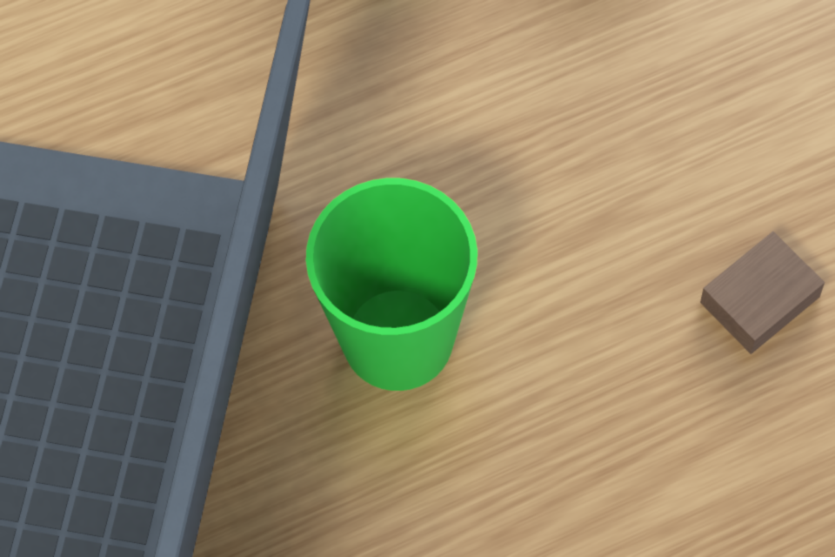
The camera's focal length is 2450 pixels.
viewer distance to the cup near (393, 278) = 1099 mm.
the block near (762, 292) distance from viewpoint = 1091 mm.
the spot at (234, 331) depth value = 928 mm.
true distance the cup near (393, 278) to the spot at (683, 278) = 132 mm.
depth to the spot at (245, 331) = 1107 mm.
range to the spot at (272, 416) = 1090 mm.
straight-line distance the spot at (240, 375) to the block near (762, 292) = 236 mm.
